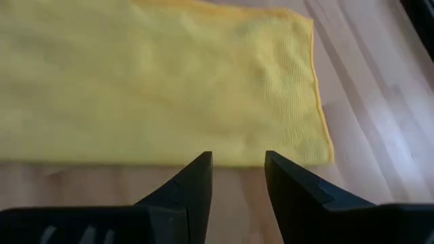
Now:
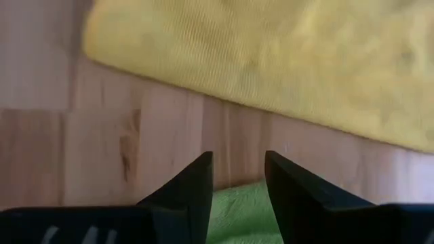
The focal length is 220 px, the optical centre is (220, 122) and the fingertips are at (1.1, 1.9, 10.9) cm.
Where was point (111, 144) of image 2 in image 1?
out of view
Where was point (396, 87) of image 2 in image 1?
[254, 108]
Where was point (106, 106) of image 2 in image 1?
out of view
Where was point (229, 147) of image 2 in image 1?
out of view
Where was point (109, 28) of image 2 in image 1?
out of view
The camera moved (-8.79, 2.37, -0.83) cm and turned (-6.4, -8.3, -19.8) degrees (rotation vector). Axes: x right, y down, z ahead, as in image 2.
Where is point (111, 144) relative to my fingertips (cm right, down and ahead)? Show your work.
Match in image 1: out of view, so can't triangulate
Depth ≈ 15.2 cm
Right of the camera = (x - centre x) · depth / focal length = (111 - 220) · 15.2 / 220 = -7.5 cm
Down from the camera = (y - centre y) · depth / focal length = (144 - 122) · 15.2 / 220 = 1.5 cm
Offset = (right, down, depth) - fingertips = (-7.5, 1.5, 15.2) - (1.1, 1.9, 10.9) = (-8.6, -0.4, 4.3) cm
Is that point where the fingertips would close? no
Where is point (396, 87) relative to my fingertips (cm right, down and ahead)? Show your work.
Match in image 1: (254, 108)
Lens distortion: small
With the camera's turn undone = (254, 108) rotated by (6.4, 8.3, 19.8) degrees = (295, 101)
Disparity in x = 295 - 396 = -101 px
Pixels from centre = 295 - 220 = 75 px
Depth = (focal length · move right - pixels from centre · move ahead) / disparity = (220 · (-8.79) - 75 · (-0.83)) / (-101) = (-1933.8 - (-62.25)) / (-101) = -1871.55 / (-101) = 18.5 cm
Right of the camera ≈ 15.0 cm
Down from the camera ≈ -3.0 cm
Offset = (right, down, depth) - fingertips = (15.0, -3.0, 18.5) - (1.1, 1.9, 10.9) = (13.9, -4.9, 7.6) cm
Is that point where the fingertips would close? no
